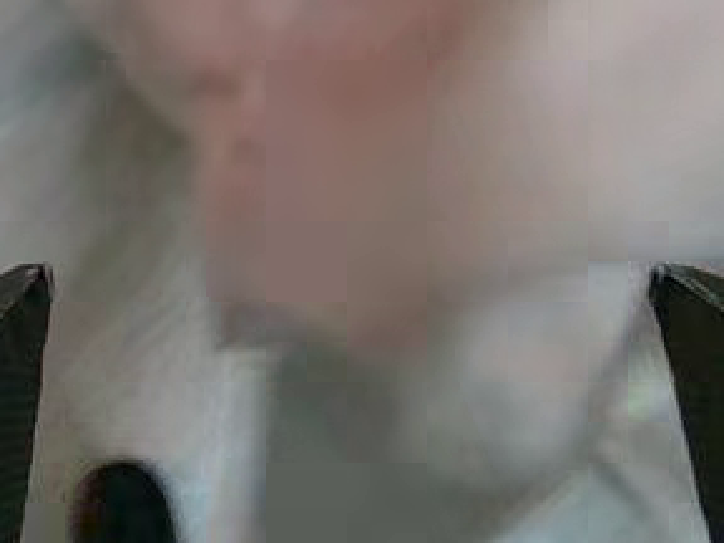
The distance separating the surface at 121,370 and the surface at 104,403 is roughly 24 mm.
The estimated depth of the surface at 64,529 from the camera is 650 mm.
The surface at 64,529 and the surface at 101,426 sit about 67 mm from each other.
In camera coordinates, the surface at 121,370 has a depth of 663 mm.
